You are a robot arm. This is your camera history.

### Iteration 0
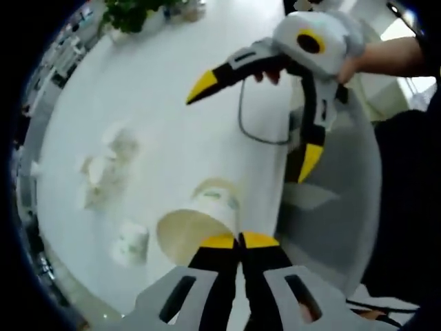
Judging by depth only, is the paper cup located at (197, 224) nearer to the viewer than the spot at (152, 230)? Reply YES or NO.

YES

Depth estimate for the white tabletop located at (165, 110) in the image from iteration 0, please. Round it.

about 0.28 m


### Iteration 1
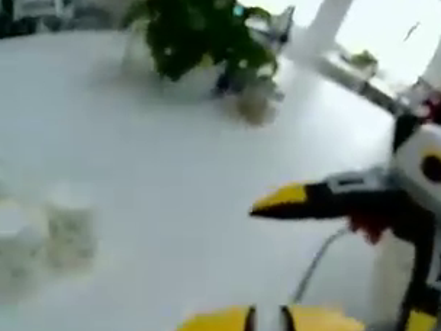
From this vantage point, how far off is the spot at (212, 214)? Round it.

about 0.45 m

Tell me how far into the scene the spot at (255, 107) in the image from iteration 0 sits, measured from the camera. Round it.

about 0.30 m

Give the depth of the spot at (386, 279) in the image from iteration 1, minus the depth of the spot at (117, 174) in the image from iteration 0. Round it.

0.21 m

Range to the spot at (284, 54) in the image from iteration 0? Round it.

about 0.12 m

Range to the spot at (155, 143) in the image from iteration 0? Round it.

about 0.27 m

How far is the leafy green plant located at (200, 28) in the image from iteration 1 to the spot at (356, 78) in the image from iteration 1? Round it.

about 2.77 m

